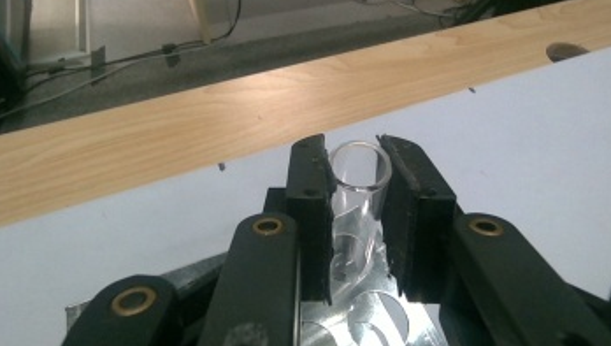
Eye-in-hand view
From where the picture was taken, the surface at (360, 53) is about 36 cm away.
In the real scene, the surface at (143, 37) and the surface at (566, 188) are separated by 162 cm, point to point.
The surface at (216, 227) sits 22 cm from the camera.
From the lens, the surface at (566, 188) is about 24 cm away.
As the crow flies, the surface at (360, 53) to the surface at (132, 192) is 24 cm.
The camera is separated from the surface at (425, 108) by 28 cm.
The depth at the surface at (253, 123) is 30 cm.
Between the surface at (143, 37) and the surface at (132, 192), the greater distance from the camera belongs to the surface at (143, 37).
